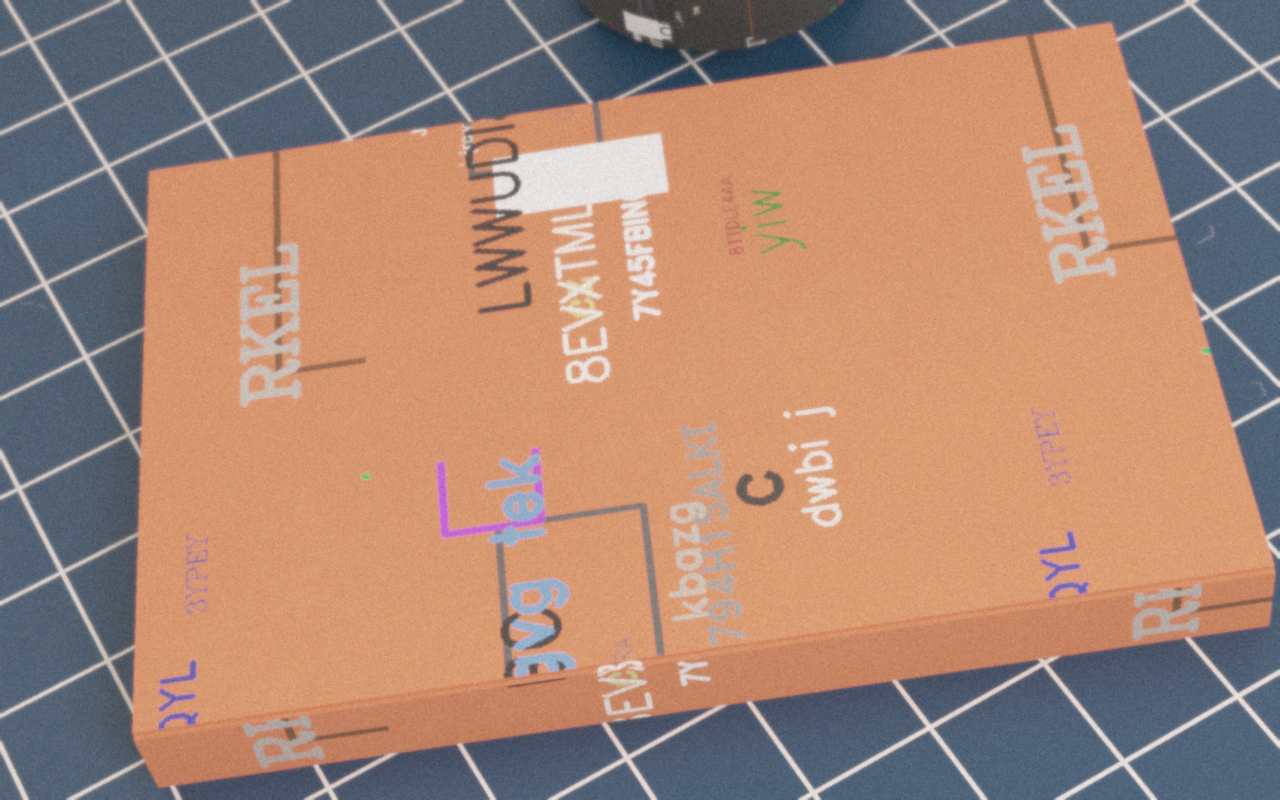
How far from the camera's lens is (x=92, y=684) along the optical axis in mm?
527

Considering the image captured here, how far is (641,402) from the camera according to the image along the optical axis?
53.0 cm

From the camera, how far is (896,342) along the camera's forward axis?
0.532 m

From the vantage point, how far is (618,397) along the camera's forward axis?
1.744 ft

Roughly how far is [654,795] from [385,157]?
0.164 metres

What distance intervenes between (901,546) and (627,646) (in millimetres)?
56

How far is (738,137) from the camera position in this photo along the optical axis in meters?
0.572

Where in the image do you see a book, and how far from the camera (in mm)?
[673,410], 528 mm

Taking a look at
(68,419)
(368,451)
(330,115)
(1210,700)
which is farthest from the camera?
(330,115)

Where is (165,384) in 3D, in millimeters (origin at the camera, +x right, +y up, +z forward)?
(-99, 3, 548)

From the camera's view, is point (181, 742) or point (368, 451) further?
point (368, 451)

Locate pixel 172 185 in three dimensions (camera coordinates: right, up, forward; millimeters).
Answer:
(-103, 47, 584)

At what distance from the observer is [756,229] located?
1.821ft

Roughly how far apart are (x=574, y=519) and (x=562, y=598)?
18mm

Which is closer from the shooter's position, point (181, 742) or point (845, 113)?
point (181, 742)

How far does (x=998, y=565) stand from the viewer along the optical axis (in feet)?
1.627

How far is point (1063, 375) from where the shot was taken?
522mm

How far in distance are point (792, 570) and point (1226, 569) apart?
0.081 metres
